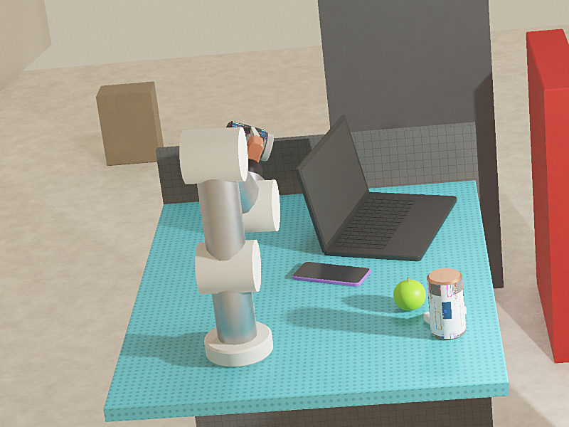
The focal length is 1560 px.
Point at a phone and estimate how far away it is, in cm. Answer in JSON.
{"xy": [331, 274], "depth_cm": 320.4}
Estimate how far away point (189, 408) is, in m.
2.81
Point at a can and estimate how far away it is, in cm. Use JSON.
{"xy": [446, 304], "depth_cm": 288.2}
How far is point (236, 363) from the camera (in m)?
2.90
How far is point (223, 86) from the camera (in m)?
7.30
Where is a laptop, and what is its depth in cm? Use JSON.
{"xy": [362, 211], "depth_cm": 346.8}
